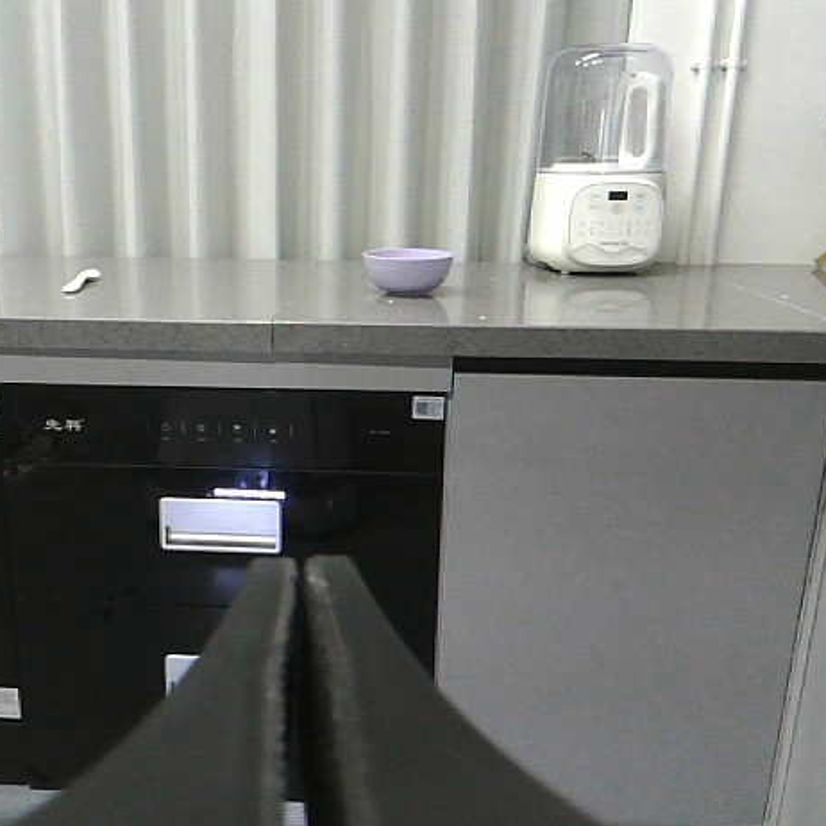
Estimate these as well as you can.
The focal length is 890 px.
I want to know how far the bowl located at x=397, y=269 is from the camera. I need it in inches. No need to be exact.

49 inches.

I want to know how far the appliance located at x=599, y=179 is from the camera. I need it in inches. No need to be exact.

57 inches.

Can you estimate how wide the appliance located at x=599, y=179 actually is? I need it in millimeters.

223 millimeters.

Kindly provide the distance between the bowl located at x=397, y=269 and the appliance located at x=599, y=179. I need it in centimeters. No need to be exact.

43 centimeters.

